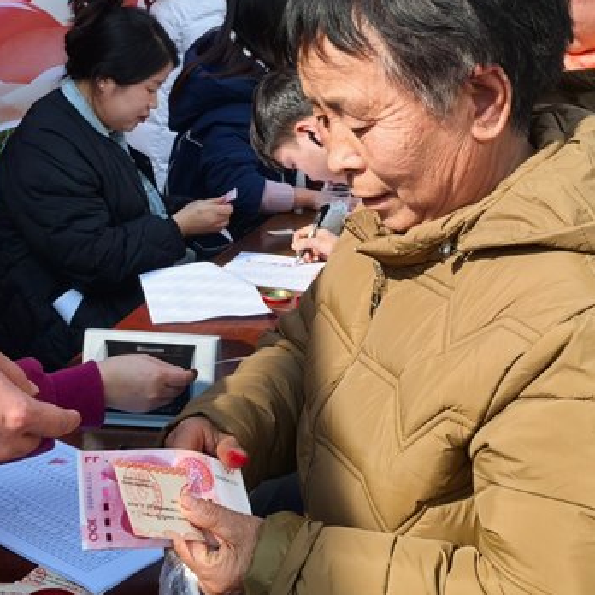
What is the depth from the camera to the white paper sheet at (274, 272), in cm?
280.3
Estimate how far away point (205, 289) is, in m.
2.555
